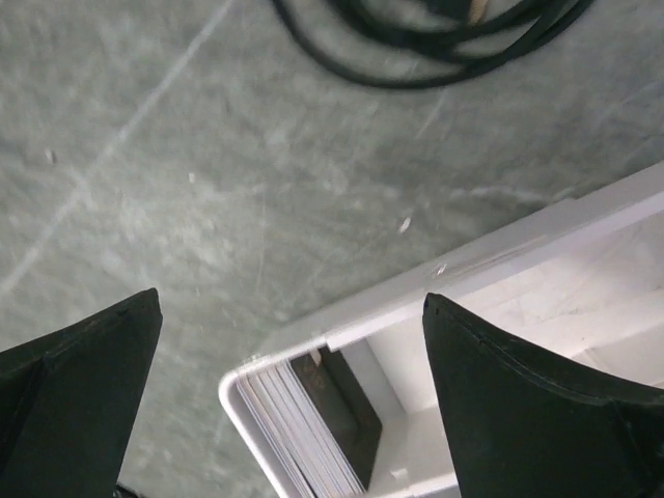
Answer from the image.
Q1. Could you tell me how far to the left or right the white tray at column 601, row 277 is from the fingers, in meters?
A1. 0.162 m right

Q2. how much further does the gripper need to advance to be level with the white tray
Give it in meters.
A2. 0.059 m

